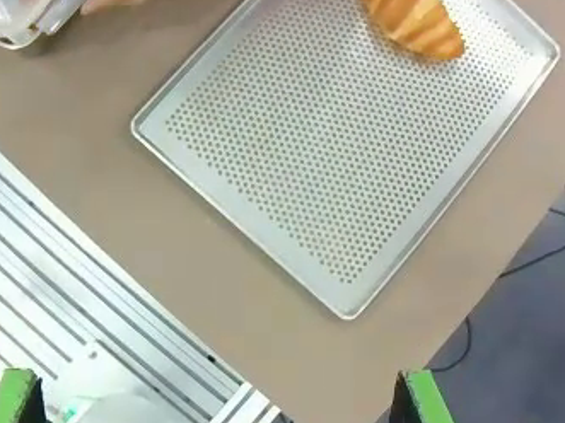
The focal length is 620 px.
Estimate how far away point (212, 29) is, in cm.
64.9
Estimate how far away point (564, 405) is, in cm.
147.4
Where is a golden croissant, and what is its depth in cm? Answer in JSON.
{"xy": [405, 7], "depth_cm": 60.3}
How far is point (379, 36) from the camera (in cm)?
64.6
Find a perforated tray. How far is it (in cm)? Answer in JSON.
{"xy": [332, 145], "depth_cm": 63.6}
